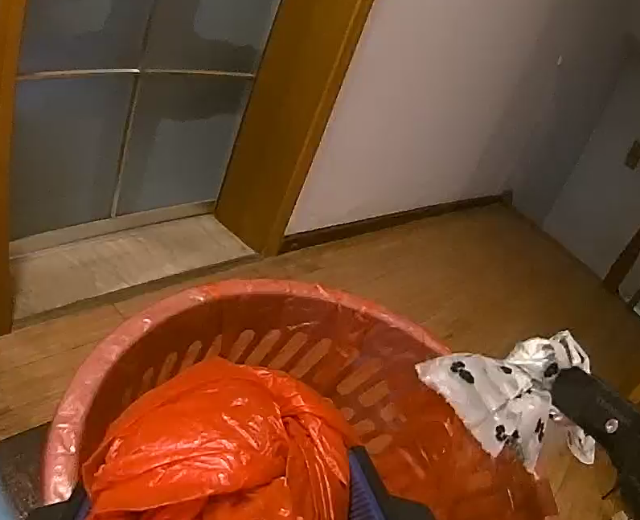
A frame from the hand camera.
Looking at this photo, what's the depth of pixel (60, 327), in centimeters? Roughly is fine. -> 114 centimeters
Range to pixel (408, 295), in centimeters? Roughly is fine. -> 194 centimeters
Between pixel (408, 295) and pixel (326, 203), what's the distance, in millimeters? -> 477 millimeters
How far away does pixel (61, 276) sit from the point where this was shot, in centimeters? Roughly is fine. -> 127 centimeters
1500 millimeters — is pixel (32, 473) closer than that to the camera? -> yep
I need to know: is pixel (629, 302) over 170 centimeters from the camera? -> yep
